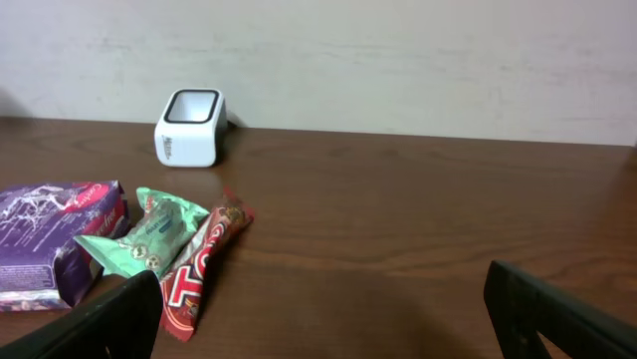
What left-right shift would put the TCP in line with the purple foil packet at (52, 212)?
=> Left: 24.3 cm.
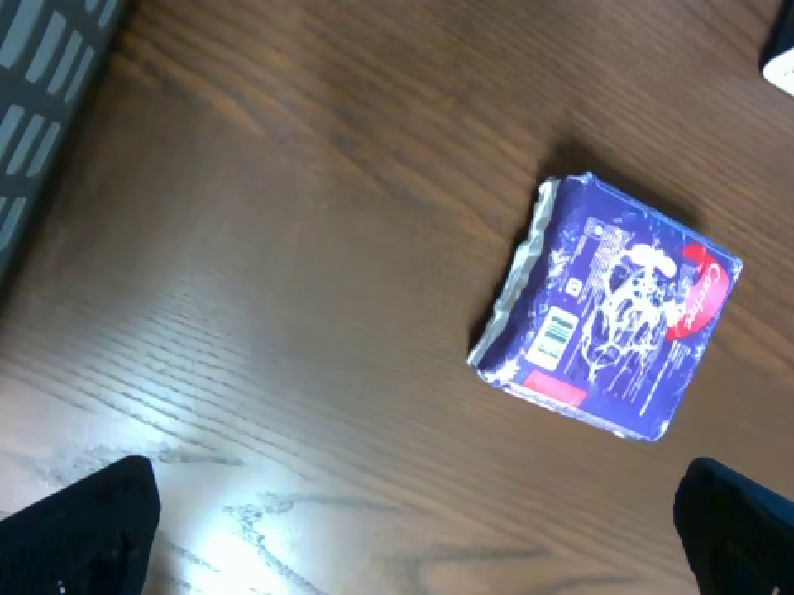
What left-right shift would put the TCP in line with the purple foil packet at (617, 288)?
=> Right: 11.4 cm.
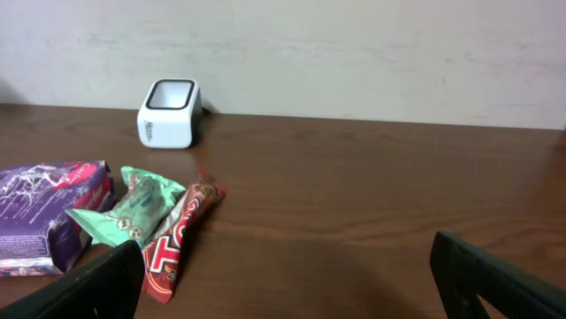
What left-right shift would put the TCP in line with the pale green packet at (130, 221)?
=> Left: 15.0 cm.
